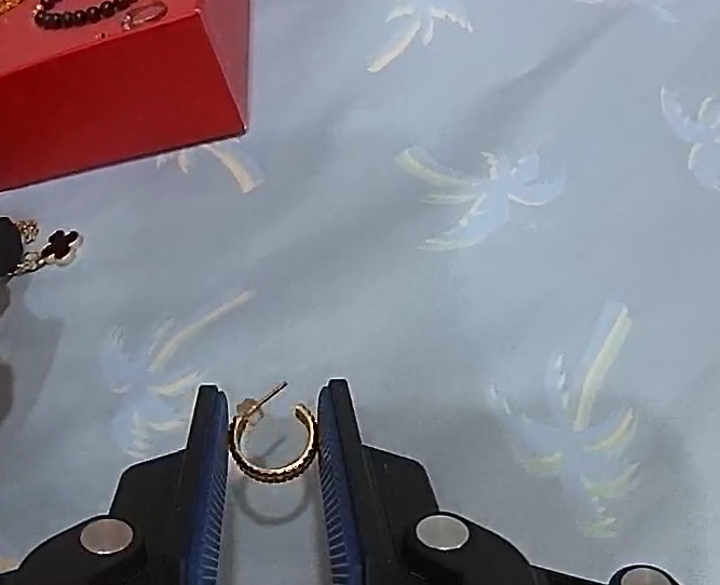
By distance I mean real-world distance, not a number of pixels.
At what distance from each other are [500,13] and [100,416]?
0.199 m

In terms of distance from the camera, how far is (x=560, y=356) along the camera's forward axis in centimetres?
15.4

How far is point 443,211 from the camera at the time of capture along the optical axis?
185 millimetres

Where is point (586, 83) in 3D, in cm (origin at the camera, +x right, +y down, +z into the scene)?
(7.7, -6.8, 20.6)

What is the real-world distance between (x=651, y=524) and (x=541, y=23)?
0.180 metres

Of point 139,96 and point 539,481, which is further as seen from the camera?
point 139,96

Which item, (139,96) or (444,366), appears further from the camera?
(139,96)

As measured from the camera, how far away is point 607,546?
127mm

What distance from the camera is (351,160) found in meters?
0.206

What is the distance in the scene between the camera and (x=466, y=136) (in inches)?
7.93

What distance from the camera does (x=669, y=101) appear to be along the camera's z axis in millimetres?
196

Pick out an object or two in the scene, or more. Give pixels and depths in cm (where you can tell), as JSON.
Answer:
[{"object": "tray", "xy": [13, 155], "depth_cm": 21.6}, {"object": "charm", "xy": [62, 247], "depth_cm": 20.4}, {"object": "hoop", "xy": [272, 447]}]

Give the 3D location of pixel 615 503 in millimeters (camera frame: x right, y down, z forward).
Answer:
(56, 45, 132)

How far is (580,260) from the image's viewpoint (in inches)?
6.63

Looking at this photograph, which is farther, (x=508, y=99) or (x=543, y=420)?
(x=508, y=99)

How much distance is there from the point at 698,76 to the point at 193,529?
0.211 metres

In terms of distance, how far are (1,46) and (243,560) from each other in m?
0.304

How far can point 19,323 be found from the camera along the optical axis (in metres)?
0.190
